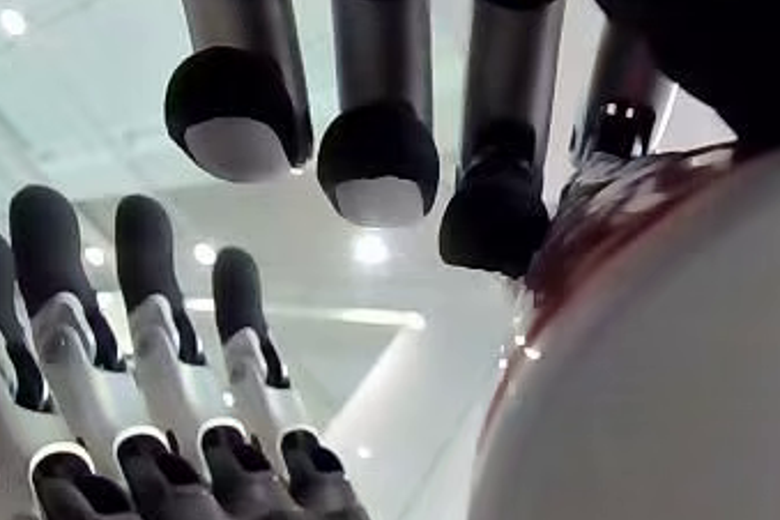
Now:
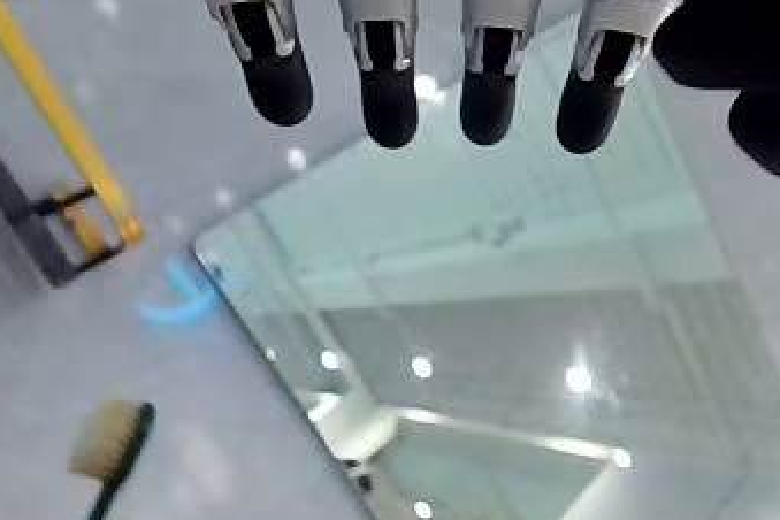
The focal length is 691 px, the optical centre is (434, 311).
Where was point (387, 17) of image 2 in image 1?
moved
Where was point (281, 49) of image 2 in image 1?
on the gripper
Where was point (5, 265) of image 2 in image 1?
out of view
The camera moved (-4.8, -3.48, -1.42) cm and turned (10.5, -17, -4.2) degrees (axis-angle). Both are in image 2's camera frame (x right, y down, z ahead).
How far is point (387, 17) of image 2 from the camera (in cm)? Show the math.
Match in image 1: it moved, so can't triangulate
Estimated depth ≈ 15.4 cm
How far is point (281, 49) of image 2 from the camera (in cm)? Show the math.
Match in image 1: it moves with the camera, so can't triangulate
Estimated depth ≈ 15.1 cm
